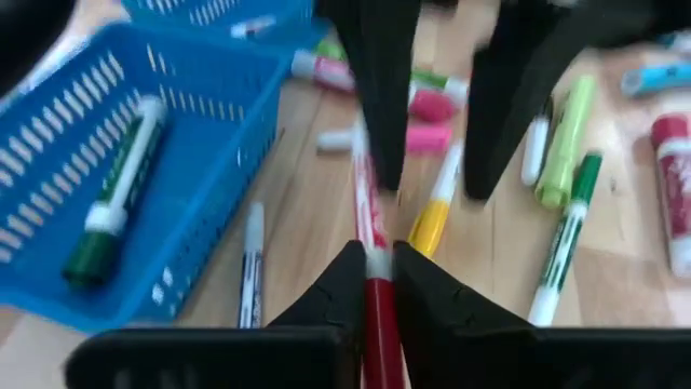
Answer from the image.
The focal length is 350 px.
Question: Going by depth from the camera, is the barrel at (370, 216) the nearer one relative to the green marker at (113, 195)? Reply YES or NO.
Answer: YES.

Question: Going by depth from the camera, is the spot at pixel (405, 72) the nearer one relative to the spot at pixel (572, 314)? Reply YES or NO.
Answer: YES.

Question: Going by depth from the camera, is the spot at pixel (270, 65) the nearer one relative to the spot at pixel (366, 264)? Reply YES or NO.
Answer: NO.

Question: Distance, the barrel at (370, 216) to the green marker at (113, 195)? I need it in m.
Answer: Approx. 0.144 meters.

